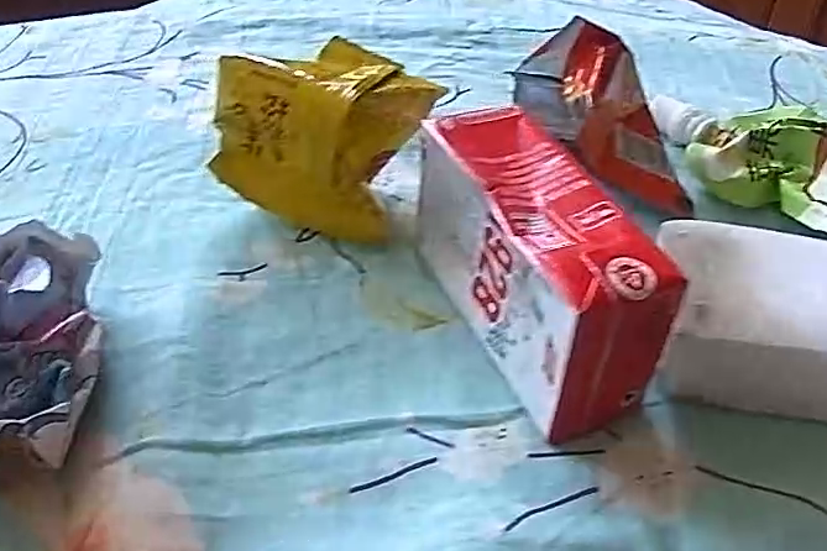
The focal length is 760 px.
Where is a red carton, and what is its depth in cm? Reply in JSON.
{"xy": [551, 267], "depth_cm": 17.3}
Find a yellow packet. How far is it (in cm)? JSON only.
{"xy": [312, 146], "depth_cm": 21.1}
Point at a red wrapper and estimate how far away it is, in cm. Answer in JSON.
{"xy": [595, 106], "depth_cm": 23.1}
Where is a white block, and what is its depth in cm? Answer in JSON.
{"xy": [793, 325], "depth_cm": 19.5}
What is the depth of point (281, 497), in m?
0.173
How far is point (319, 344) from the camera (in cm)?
20.7
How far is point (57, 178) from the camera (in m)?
0.237
